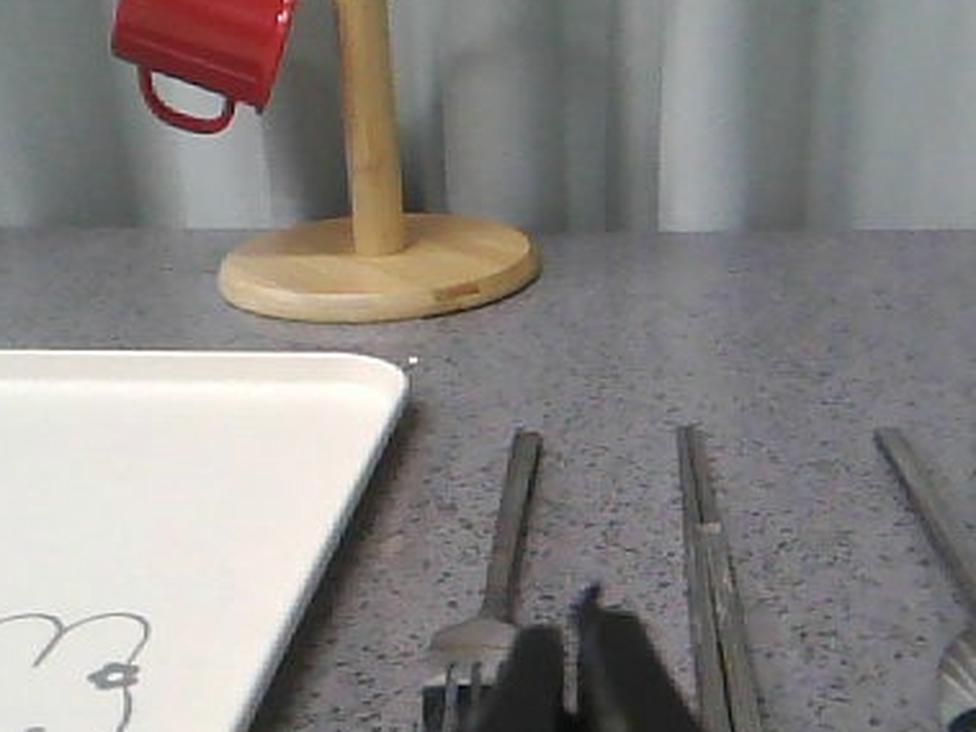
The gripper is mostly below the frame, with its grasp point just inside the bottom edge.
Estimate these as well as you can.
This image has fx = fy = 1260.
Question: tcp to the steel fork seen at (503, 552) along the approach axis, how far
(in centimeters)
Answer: 20.9

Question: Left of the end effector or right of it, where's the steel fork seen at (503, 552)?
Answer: left

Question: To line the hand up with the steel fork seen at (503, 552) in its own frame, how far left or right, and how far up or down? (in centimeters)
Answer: 1.9 left, 9.8 down

